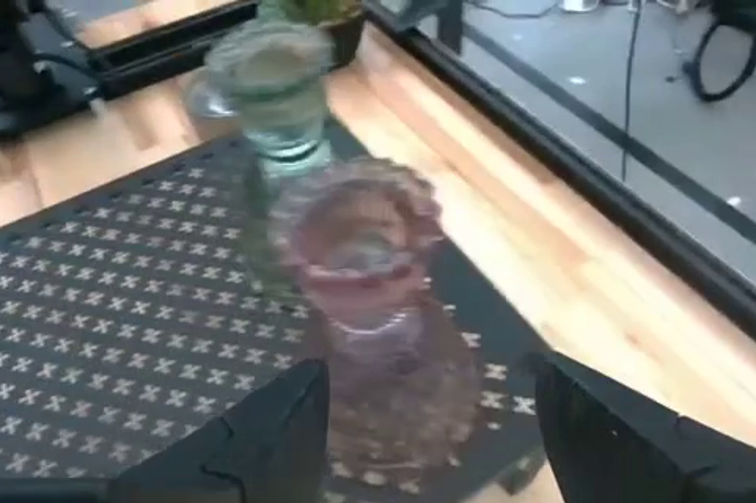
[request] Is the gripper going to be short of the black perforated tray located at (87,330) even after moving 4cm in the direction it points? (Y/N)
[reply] Y
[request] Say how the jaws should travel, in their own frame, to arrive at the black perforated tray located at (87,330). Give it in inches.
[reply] Left 5.3in, then down 1.4in, then forward 3.7in
